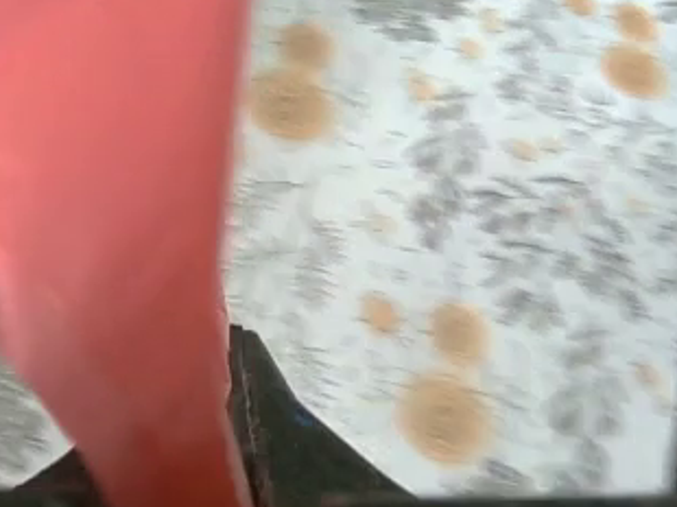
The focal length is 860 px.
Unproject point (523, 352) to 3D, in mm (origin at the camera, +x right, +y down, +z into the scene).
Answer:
(86, 47, 417)

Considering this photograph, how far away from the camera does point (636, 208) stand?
0.480 metres

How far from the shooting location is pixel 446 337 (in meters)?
0.408

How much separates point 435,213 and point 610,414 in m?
0.125

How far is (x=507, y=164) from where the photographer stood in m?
0.466

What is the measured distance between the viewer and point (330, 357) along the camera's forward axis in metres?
0.384

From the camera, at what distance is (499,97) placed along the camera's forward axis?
0.486 metres

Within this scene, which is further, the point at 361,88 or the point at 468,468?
the point at 361,88

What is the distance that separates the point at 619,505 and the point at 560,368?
39.8 cm

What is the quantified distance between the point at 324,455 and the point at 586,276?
0.381 meters

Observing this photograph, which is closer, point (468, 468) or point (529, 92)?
point (468, 468)

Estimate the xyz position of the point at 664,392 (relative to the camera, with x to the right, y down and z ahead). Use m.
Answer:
(0.156, 0.067, 0.433)

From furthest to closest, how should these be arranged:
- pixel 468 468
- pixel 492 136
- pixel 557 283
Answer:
pixel 492 136 → pixel 557 283 → pixel 468 468

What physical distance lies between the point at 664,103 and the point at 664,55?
0.039 meters

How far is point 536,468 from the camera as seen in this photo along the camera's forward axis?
1.288 feet

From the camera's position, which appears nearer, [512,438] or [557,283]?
[512,438]

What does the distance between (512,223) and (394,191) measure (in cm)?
6.4

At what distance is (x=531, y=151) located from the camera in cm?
47.5

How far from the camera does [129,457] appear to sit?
8.6cm

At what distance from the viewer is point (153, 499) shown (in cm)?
7.5

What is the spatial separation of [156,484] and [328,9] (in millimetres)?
427

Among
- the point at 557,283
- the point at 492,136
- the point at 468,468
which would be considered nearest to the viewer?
the point at 468,468

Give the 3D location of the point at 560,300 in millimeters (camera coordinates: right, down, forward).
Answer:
(108, 23, 438)
